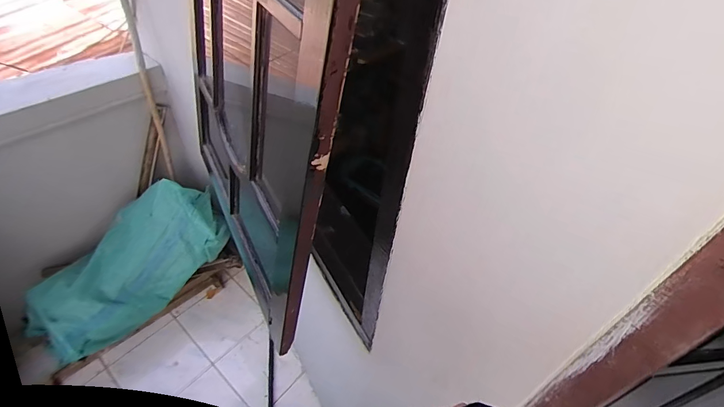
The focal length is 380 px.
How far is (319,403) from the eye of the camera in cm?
138.9

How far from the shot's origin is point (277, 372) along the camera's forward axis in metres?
1.440

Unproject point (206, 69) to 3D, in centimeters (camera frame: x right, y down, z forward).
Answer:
(-37.6, -32.4, 90.9)

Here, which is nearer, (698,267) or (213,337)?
(698,267)

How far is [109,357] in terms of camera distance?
1.435 m

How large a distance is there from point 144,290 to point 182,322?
0.814 ft

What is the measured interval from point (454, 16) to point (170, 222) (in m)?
1.387

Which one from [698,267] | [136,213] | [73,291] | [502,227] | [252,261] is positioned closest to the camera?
[698,267]

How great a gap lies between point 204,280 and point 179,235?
1.032 feet

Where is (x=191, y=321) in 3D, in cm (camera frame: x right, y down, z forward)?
(-70.6, 48.9, 155.6)

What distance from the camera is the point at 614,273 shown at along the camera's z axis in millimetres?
346

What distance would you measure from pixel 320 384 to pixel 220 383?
37.9 cm

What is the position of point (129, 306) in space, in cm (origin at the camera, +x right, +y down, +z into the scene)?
(-84.1, 37.3, 135.8)

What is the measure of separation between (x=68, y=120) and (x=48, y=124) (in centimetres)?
5.9

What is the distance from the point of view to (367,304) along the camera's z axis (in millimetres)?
708

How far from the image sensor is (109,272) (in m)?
1.330

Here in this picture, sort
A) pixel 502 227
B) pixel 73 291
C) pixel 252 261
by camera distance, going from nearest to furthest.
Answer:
1. pixel 502 227
2. pixel 252 261
3. pixel 73 291

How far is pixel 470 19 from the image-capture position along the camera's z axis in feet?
1.044

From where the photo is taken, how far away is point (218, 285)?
169.2 centimetres

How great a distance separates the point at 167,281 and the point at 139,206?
298mm

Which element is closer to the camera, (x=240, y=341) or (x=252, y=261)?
(x=252, y=261)

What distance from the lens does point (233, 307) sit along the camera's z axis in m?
1.623

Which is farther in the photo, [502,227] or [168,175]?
[168,175]
